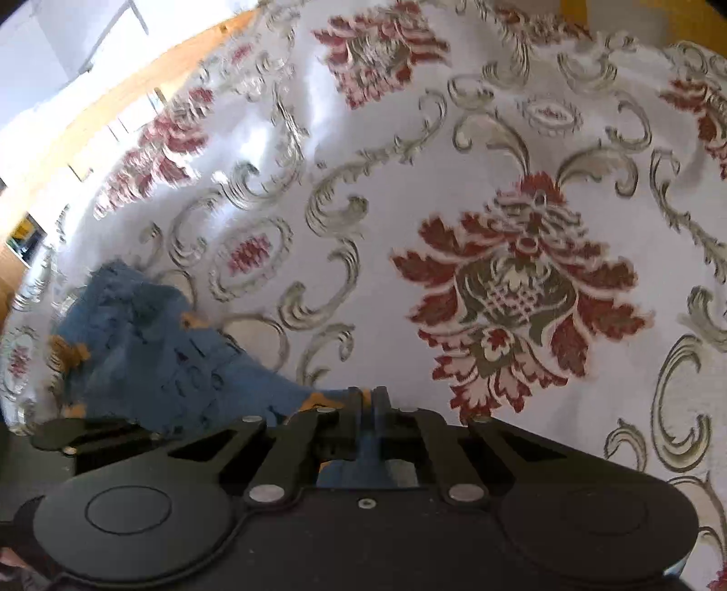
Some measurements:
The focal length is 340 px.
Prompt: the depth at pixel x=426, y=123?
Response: approximately 27.3 cm

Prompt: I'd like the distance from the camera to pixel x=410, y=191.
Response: approximately 26.3 cm

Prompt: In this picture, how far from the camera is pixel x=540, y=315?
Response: approximately 17.5 cm

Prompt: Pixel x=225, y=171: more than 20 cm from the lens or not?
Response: yes

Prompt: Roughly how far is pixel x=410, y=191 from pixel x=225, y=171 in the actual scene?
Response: approximately 18.1 cm

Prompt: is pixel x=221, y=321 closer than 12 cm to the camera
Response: no

